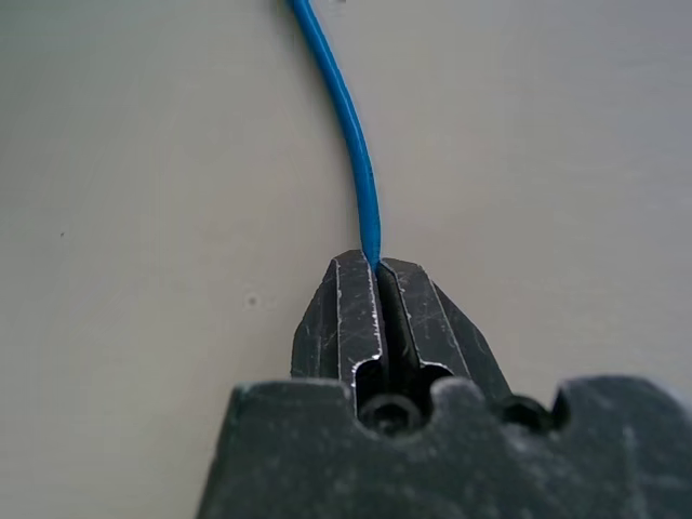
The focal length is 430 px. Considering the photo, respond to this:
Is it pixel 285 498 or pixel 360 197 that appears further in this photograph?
pixel 360 197

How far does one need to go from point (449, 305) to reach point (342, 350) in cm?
2.2

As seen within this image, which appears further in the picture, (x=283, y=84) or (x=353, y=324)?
(x=283, y=84)

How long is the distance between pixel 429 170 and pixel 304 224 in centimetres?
3.5

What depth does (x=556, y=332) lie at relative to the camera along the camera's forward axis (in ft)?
0.334

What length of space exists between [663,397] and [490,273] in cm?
5.7

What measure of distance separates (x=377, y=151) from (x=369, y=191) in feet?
0.050

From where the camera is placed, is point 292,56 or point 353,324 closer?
point 353,324

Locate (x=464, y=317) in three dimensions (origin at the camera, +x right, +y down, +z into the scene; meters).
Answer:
(0.021, 0.010, 0.072)

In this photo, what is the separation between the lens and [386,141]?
0.360ft

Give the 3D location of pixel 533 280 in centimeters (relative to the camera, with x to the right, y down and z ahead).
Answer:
(4.7, 0.5, 10.3)

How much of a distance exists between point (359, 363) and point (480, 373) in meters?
0.018

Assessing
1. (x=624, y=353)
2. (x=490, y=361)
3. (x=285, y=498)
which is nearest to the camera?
(x=285, y=498)

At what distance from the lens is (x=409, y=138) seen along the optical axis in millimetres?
109

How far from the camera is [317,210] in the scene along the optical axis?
4.47 inches

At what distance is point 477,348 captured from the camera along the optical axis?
66mm

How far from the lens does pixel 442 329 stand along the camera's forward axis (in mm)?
68

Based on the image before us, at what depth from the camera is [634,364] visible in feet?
0.328

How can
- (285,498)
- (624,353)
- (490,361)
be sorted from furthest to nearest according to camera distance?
(624,353)
(490,361)
(285,498)

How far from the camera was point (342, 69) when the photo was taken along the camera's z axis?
11.3 cm

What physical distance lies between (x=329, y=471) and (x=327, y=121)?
3.60 inches

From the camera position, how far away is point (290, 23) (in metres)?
0.116

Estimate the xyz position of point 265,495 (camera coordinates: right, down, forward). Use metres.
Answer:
(-0.007, 0.023, 0.040)
